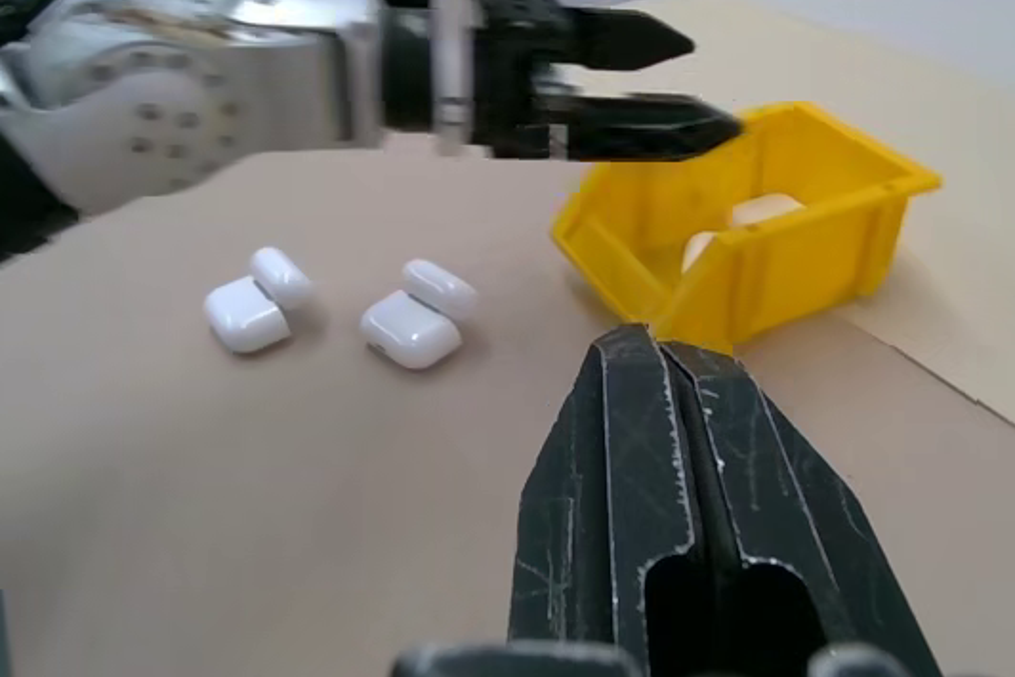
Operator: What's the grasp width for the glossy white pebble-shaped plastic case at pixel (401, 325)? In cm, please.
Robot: 3.2
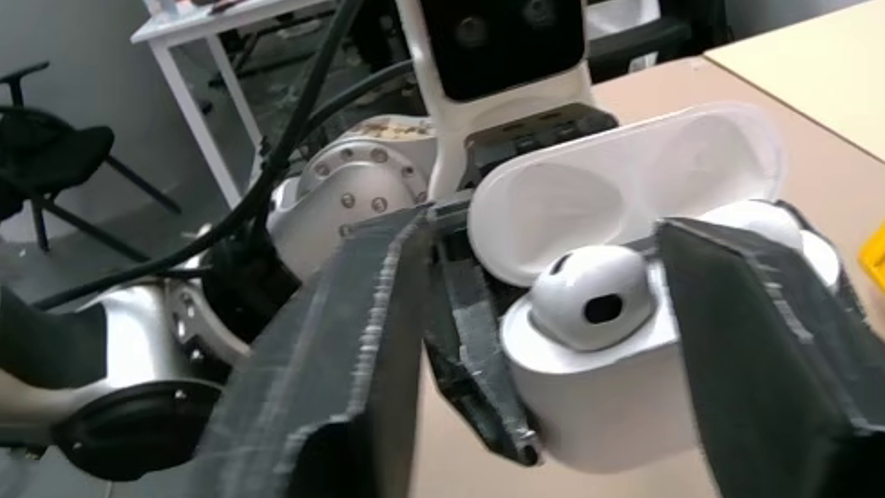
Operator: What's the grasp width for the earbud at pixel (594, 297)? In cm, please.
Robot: 1.9
